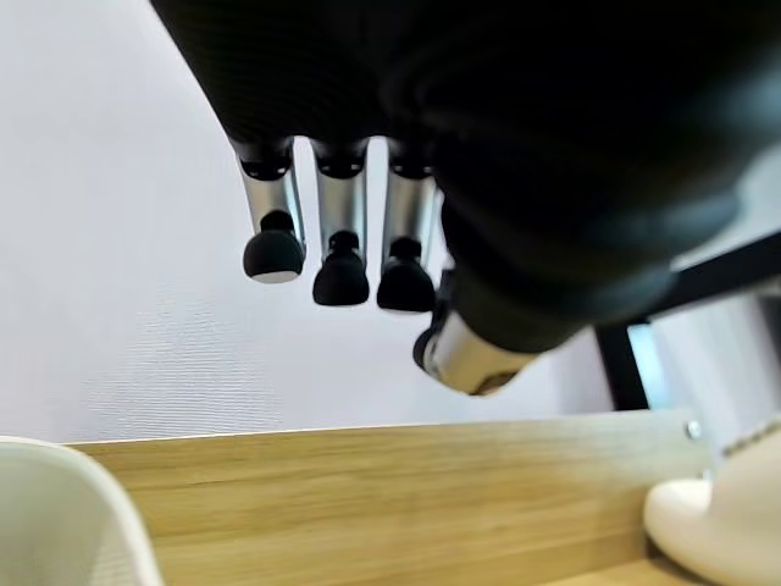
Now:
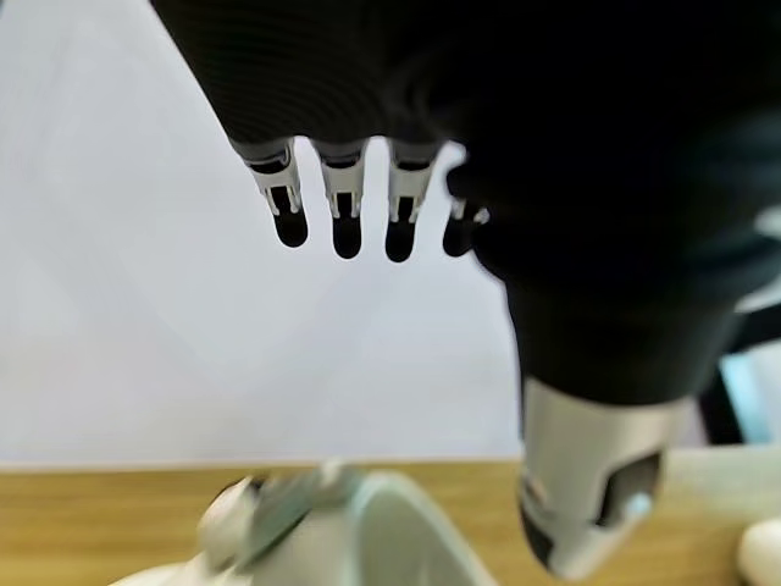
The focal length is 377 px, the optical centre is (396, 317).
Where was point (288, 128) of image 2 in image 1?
on the gripper
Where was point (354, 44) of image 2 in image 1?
on the gripper
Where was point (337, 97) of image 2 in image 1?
on the gripper
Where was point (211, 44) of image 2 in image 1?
on the gripper
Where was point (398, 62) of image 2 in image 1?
on the gripper
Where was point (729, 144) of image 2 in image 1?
on the gripper
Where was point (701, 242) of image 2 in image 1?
on the gripper
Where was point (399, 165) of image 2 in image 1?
on the gripper
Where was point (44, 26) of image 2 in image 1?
out of view
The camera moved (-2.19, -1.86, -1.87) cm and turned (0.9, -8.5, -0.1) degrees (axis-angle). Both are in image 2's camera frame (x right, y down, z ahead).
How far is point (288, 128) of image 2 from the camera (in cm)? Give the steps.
In image 1: it moves with the camera, so can't triangulate
Depth ≈ 8.7 cm
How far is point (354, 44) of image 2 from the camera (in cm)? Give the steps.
In image 1: it moves with the camera, so can't triangulate
Depth ≈ 5.8 cm
